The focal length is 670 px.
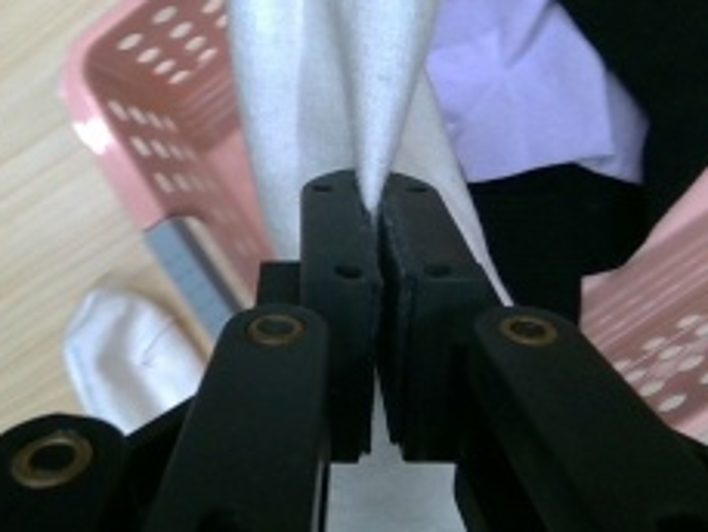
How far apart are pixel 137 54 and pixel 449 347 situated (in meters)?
0.20

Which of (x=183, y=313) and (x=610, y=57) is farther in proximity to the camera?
(x=183, y=313)

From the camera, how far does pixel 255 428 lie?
0.201ft

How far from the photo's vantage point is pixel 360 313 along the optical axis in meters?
0.08

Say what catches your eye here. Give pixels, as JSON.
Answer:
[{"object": "white cloth", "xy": [329, 29]}]

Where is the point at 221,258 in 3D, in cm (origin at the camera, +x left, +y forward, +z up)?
(4.8, 23.8, 0.3)

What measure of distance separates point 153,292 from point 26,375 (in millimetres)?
74

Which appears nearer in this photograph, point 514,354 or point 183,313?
point 514,354

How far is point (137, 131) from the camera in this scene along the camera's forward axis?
0.23 meters

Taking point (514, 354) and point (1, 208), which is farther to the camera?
point (1, 208)

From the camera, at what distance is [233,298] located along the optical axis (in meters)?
0.22

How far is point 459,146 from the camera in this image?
0.892 feet

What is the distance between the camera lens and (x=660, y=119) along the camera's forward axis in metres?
0.26

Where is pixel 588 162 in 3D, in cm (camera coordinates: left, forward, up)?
(-9.4, 27.3, 4.2)

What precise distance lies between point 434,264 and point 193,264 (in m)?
0.14

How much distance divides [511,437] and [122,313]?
24.3 centimetres

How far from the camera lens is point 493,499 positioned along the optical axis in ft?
0.26

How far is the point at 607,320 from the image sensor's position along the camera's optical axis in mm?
283
